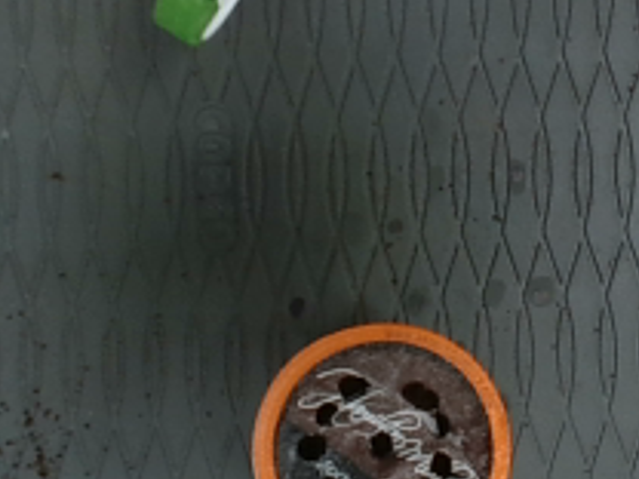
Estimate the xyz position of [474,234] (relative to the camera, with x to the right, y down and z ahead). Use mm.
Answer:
(38, -1, 229)

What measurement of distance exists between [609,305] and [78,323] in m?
0.13

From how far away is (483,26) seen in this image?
22.6cm

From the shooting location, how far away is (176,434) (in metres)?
0.23

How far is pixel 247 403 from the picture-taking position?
229 mm

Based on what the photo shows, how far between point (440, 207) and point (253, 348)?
57 millimetres

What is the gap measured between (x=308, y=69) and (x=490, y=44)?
0.145 feet

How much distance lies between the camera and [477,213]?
0.749 ft

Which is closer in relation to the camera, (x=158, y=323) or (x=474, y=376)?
(x=474, y=376)

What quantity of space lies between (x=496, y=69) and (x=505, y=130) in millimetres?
15

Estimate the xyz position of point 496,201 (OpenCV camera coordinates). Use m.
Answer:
(0.043, -0.009, 0.228)

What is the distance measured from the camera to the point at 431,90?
227 mm

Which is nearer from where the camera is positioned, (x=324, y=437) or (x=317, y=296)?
(x=324, y=437)

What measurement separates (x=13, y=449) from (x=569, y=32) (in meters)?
0.17

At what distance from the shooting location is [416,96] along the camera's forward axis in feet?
0.74

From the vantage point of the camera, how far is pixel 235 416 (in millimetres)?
229

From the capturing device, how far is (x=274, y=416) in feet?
0.61

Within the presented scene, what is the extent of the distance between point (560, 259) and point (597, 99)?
0.130ft

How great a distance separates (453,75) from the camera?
22.7 cm

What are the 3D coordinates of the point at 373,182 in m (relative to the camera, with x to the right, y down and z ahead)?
(0.013, -0.014, 0.228)
